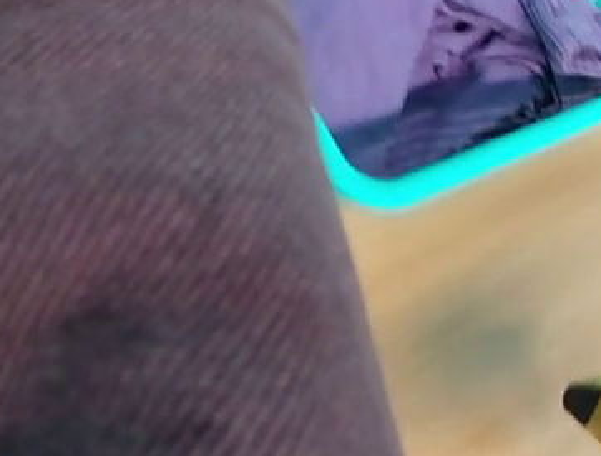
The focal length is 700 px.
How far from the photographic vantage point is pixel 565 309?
0.452 m

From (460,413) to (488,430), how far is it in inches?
0.89

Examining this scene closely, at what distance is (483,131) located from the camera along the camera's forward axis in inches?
17.17

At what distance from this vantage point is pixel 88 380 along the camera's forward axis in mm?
59

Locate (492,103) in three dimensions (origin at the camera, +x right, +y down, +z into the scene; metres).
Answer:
(0.127, -0.083, 0.447)

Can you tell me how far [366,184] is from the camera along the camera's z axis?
0.327 metres

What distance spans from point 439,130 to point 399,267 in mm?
91

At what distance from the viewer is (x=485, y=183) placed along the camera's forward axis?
471 mm

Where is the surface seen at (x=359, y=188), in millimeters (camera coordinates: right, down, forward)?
(27, -19, 327)

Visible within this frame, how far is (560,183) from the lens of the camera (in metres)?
0.489

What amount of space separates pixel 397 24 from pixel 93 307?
0.402m

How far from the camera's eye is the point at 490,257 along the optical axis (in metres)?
0.450

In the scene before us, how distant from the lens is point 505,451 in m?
0.406

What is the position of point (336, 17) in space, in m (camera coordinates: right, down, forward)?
(0.022, -0.132, 0.422)

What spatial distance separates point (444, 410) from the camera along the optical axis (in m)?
0.406

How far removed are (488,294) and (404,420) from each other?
103mm
